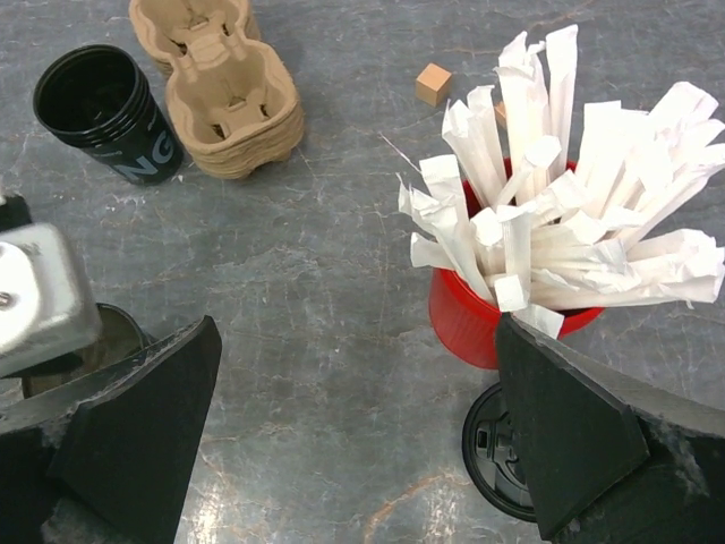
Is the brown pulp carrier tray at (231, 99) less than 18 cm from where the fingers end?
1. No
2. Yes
1.
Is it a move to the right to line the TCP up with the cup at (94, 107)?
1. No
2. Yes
1.
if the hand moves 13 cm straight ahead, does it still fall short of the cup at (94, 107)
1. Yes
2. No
1.
